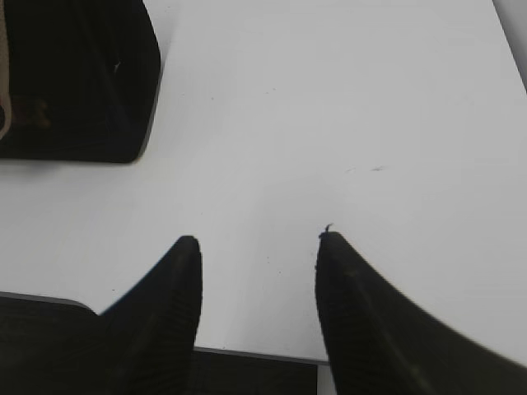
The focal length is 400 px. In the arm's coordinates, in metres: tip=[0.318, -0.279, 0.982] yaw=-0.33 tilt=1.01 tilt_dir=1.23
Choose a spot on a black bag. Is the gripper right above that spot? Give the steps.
Black bag: at (78, 82)
Where the gripper would land: (252, 376)
Error right in the image ≈ -0.141 m
Error up in the image ≈ 0.203 m
Image right, in the arm's axes = (cos(yaw), sin(yaw)) = (cos(-0.33), sin(-0.33)) = (0.946, -0.324)
Image up, in the arm's axes = (-sin(yaw), cos(yaw)) = (0.324, 0.946)
Move = error right · image right + error up · image up = -0.141 · (0.946, -0.324) + 0.203 · (0.324, 0.946) = (-0.068, 0.238) m
Goal = tip + move = (0.318, -0.279) + (-0.068, 0.238) = (0.250, -0.041) m
Distance to move = √((-0.068)² + 0.238²) = 0.248 m
Lined up (within 0.02 m)? 0.248 ≥ 0.02, so no
